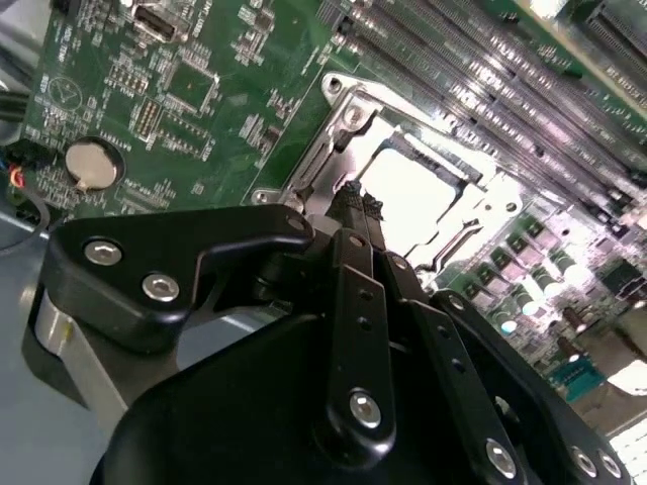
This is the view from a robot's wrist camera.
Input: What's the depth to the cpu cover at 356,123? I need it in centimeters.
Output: 15.2 centimeters
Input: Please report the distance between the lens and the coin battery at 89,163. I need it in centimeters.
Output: 16.1 centimeters
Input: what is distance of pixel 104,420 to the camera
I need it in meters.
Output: 0.066 meters
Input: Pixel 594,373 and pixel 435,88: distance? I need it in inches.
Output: 7.2 inches
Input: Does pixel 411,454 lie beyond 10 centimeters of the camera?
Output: no
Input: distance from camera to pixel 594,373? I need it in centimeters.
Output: 21.8 centimeters
